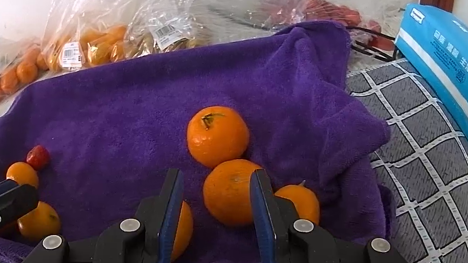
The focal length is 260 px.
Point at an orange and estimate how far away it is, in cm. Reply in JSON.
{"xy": [217, 134], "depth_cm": 16.4}
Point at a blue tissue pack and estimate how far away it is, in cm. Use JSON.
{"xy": [435, 44], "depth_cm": 17.1}
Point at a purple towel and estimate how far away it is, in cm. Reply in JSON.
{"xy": [111, 125], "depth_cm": 23.7}
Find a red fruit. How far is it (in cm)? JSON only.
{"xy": [39, 157], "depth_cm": 19.7}
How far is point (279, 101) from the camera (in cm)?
22.2
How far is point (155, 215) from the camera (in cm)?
8.3
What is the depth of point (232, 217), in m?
0.136
